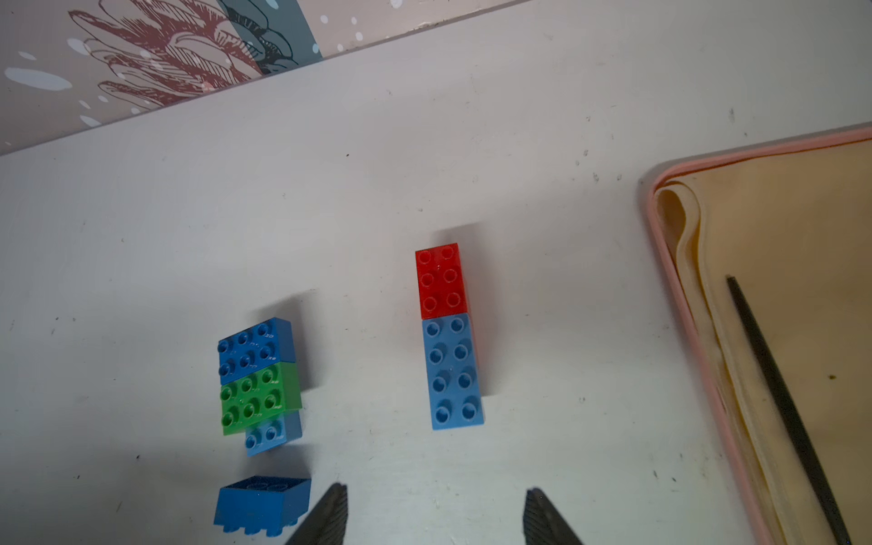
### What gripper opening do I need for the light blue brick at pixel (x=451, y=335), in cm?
I'd put it at 3.2 cm.

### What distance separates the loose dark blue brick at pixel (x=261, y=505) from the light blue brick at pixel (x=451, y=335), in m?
Estimated: 0.159 m.

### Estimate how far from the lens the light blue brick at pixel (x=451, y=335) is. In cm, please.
Its depth is about 19.8 cm.

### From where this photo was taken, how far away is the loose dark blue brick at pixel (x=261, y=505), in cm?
Estimated at 19.6 cm.

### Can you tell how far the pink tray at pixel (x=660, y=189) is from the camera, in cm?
22.1 cm.

